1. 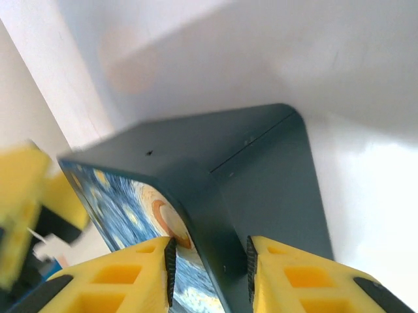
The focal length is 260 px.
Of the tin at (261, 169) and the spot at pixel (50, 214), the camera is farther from the spot at pixel (50, 214).
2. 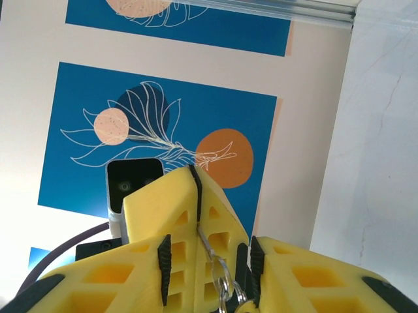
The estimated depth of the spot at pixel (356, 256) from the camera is 42.0 cm.
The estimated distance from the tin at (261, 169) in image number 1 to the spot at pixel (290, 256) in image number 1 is 3.4 cm.
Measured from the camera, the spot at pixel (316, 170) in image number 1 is 12.7 cm away.
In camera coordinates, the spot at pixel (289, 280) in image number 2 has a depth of 6.4 cm.
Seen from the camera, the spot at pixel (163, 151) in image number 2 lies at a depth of 70.4 cm.
